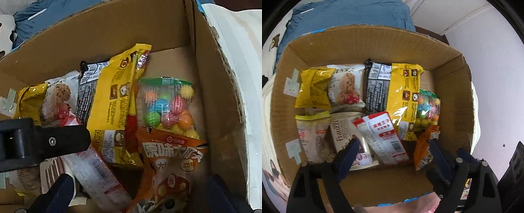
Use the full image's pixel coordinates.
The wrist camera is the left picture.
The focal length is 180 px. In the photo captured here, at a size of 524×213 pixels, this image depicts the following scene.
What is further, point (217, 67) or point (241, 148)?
point (217, 67)

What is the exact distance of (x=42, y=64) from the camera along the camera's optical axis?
11.01 inches

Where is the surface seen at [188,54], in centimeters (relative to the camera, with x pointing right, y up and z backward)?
(8.2, 7.8, -24.7)

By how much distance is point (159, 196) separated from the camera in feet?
0.50

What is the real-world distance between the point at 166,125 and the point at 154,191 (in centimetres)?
7.4

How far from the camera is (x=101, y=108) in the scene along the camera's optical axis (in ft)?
0.73

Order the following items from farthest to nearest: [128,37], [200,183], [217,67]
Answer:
[128,37]
[200,183]
[217,67]

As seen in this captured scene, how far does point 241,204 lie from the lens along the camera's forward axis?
0.225 ft

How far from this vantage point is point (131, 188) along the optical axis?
0.20 metres

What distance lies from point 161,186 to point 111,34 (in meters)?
0.20

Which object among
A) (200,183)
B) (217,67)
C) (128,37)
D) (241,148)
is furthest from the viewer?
(128,37)

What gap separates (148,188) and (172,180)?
0.02 meters

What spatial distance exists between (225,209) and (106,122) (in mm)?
162

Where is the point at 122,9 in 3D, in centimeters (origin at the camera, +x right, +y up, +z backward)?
(-1.1, 11.8, -19.7)

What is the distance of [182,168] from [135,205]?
0.06 metres

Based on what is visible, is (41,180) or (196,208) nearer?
(196,208)

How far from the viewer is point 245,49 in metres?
0.20

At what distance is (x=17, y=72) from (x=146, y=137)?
0.929 feet

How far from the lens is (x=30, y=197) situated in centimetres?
25.7

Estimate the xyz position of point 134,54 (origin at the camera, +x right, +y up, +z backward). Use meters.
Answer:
(0.005, 0.069, -0.231)

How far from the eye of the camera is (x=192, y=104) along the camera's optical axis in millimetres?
209

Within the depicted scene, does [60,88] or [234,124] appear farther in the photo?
[60,88]

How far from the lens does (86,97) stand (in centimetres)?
25.0
